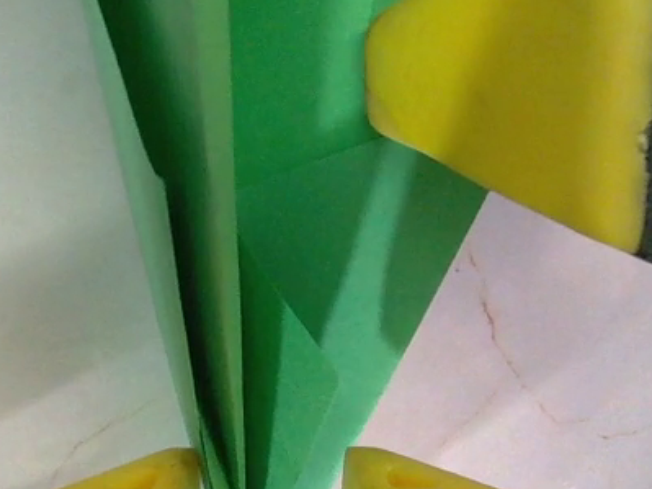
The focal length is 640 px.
sensor-to-plane located at (293, 144) distance: 8.7 cm
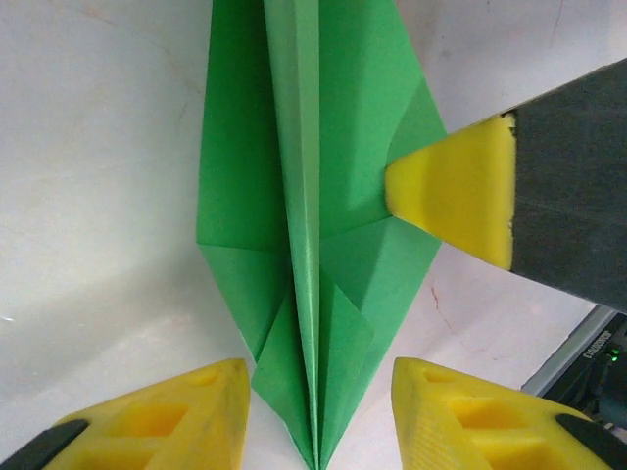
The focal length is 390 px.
sensor-to-surface at (154, 127) distance: 10.0 cm
